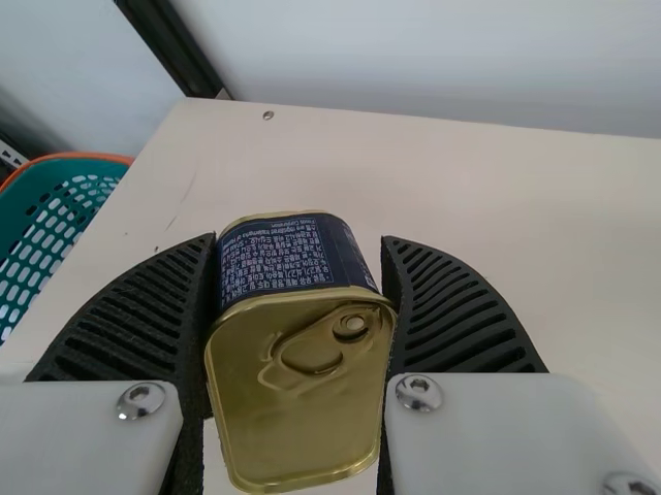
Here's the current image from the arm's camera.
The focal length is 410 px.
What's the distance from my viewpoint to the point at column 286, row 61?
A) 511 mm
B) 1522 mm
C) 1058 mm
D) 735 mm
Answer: A) 511 mm
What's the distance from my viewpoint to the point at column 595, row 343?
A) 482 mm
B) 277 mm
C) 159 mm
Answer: B) 277 mm
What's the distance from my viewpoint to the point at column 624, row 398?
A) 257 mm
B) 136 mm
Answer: A) 257 mm
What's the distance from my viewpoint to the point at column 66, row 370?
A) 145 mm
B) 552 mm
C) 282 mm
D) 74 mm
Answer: D) 74 mm
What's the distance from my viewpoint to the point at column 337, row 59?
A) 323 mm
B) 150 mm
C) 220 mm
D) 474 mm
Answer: D) 474 mm
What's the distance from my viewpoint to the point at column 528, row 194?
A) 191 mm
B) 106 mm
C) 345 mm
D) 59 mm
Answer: C) 345 mm
